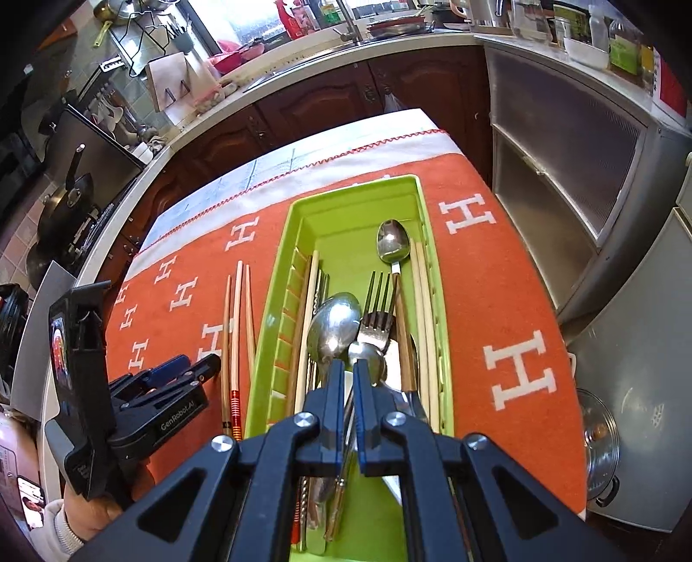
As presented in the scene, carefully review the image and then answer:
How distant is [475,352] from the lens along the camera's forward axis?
0.528 ft

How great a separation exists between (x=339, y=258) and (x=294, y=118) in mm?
714

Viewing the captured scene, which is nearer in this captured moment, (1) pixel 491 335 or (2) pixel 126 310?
(1) pixel 491 335

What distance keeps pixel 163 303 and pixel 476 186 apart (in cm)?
42.7

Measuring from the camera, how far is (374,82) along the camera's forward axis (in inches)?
23.53

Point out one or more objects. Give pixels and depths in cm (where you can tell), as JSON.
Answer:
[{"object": "metal cabinet", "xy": [562, 151]}, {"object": "green slotted tray", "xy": [299, 208], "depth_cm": 23.6}, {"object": "fork", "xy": [377, 322], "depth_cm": 18.1}, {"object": "glass lid", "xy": [599, 437]}, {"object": "thin utensil handle", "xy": [346, 437]}]

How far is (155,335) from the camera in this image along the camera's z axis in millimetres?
288

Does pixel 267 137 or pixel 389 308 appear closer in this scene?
pixel 389 308

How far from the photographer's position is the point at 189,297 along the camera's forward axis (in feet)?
0.974

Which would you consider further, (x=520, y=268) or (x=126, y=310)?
(x=126, y=310)

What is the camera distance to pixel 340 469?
0.221ft

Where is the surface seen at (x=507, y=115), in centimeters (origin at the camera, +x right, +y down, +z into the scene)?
(47.5, -53.9, 53.1)

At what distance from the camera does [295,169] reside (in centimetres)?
37.2

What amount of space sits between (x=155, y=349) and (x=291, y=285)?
9.02 inches

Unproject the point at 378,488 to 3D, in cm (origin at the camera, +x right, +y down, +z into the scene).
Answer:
(2.0, 12.1, 13.6)

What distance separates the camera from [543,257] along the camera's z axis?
65.6 centimetres

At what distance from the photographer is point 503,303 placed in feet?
0.557

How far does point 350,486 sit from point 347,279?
0.536 ft
